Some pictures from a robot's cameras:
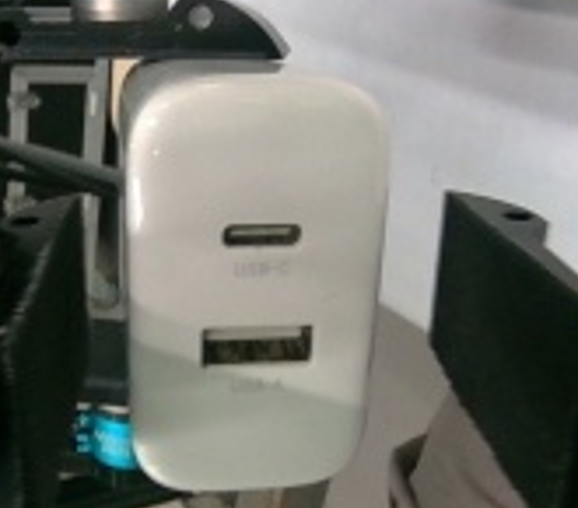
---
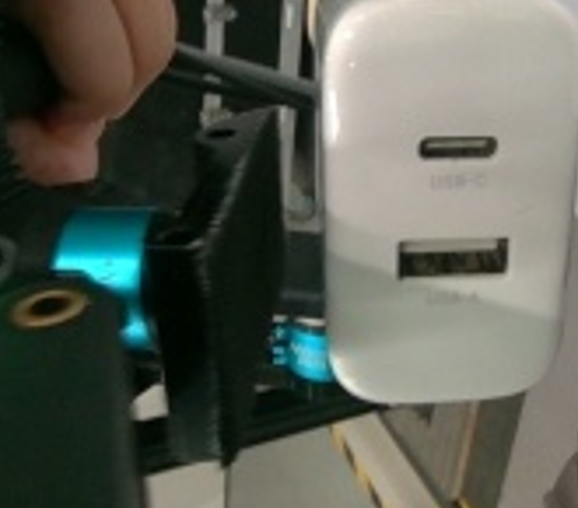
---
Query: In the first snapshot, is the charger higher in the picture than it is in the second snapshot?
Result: no
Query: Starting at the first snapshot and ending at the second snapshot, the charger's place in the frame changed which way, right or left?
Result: right
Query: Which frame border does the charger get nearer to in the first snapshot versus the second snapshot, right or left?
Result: left
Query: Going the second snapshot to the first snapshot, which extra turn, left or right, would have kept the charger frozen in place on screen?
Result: left
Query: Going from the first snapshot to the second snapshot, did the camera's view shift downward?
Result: yes
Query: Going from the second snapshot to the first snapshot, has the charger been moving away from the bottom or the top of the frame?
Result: the top
